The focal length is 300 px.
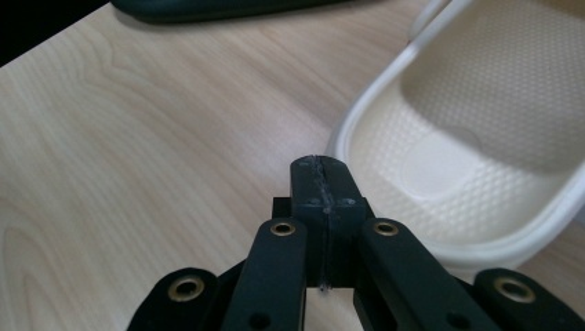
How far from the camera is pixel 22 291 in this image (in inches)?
6.53

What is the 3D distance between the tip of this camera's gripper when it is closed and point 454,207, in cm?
8.2

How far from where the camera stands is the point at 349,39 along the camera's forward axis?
224 mm

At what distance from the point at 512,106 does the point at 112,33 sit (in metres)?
0.322

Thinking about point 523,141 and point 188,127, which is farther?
point 188,127

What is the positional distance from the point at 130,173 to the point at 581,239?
0.808 ft

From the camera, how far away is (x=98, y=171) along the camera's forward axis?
0.651 feet

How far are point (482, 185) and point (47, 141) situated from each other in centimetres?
28.6

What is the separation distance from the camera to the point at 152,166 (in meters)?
0.194

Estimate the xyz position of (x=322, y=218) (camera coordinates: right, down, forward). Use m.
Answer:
(0.008, 0.014, 0.080)

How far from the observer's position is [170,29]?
26.2 cm

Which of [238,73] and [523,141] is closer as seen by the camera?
[523,141]

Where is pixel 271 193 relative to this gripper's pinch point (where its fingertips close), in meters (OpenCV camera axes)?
(-0.021, 0.010, 0.059)

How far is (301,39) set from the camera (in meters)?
0.232

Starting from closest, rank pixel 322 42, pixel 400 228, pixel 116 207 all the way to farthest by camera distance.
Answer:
1. pixel 400 228
2. pixel 116 207
3. pixel 322 42

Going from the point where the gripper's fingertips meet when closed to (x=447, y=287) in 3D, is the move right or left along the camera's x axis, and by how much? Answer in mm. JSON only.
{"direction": "right", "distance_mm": 19}

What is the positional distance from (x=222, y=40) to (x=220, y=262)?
0.583 ft

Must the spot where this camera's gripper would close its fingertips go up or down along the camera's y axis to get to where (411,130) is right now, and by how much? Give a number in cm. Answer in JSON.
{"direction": "up", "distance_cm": 2.7}

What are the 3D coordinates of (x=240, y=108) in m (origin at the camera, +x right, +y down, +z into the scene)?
(-0.035, -0.039, 0.207)

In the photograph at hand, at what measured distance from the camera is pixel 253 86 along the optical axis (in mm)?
215

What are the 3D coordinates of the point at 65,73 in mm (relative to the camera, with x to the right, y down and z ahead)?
(-194, -78, 255)

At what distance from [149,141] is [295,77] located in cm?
11.0

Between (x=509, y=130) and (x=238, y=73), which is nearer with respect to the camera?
(x=509, y=130)

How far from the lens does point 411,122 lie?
0.583ft

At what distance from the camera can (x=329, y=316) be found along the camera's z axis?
0.451ft

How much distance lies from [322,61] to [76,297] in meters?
0.209

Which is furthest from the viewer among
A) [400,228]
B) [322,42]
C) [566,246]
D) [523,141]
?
[322,42]
